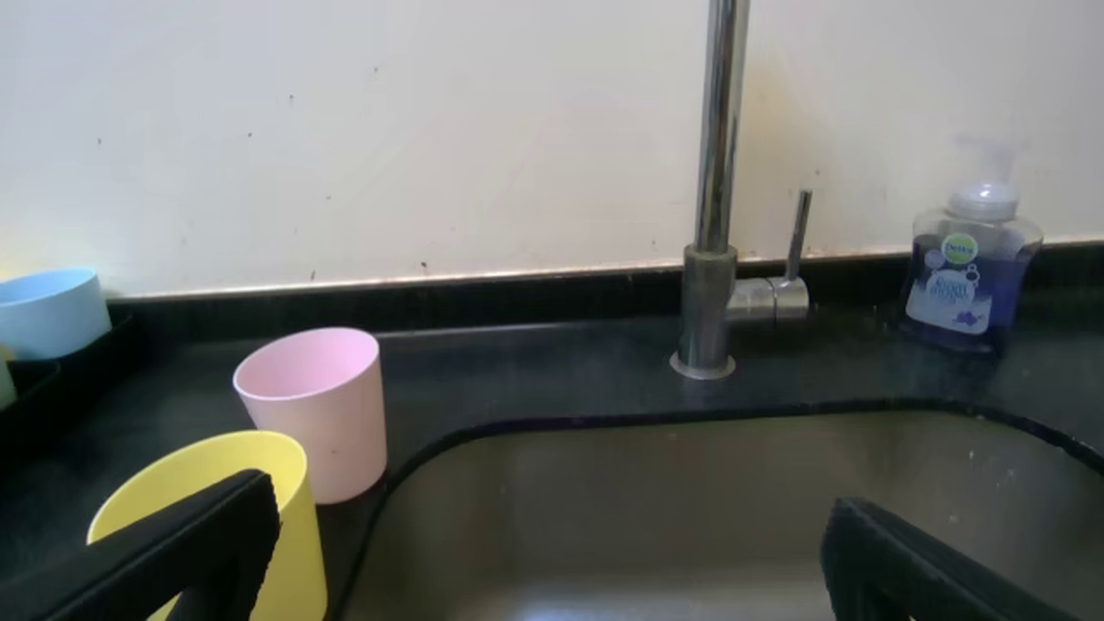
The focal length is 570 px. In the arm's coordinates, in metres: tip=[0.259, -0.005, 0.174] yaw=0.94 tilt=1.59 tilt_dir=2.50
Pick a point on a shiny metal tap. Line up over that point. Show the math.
Shiny metal tap: pixel (711, 173)
Where the gripper would land: below the image
Error right in the image ≈ 0.100 m
Error up in the image ≈ 0.301 m
Image right, in the arm's axes = (cos(yaw), sin(yaw)) = (cos(0.94), sin(0.94)) = (0.590, 0.808)
Image up, in the arm's axes = (-sin(yaw), cos(yaw)) = (-0.808, 0.590)
Move = error right × image right + error up × image up = 0.100 × (0.590, 0.808) + 0.301 × (-0.808, 0.590) = (-0.184, 0.258) m
New position = tip + move = (0.259, -0.005) + (-0.184, 0.258) = (0.075, 0.253) m
Length of the move = √((-0.184)² + 0.258²) = 0.317 m
Already lined up (within 0.02 m)? 0.317 ≥ 0.02, so no
